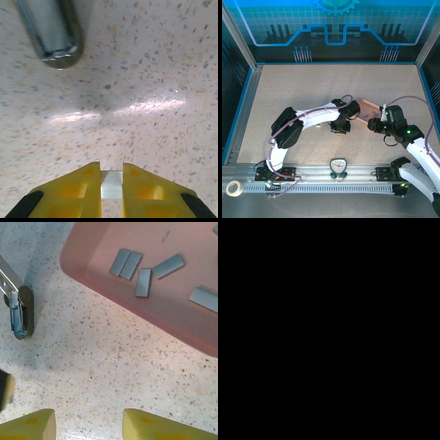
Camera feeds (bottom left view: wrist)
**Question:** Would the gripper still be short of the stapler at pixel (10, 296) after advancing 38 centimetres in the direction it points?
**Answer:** No.

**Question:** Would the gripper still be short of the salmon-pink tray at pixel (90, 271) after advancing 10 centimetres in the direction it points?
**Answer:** Yes.

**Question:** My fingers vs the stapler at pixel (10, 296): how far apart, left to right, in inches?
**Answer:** Left: 3.7 inches.

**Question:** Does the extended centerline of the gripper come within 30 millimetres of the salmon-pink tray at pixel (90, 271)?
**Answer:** Yes.

